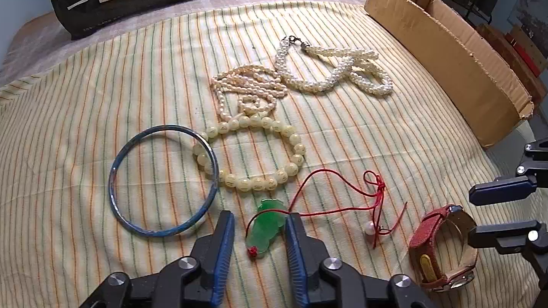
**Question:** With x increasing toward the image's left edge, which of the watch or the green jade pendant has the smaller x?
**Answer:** the watch

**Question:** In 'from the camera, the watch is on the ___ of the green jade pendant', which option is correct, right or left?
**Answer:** right

